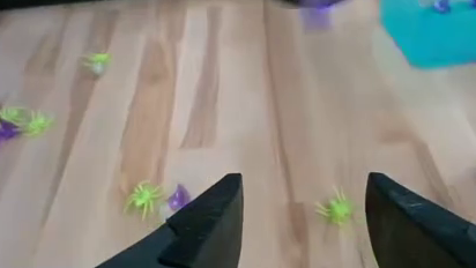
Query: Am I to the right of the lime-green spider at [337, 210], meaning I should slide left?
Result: No
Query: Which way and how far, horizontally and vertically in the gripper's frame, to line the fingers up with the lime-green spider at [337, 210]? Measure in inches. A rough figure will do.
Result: Shift 1in right and 4in down.
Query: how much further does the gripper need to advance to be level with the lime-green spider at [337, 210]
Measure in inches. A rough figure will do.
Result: 6in ahead.
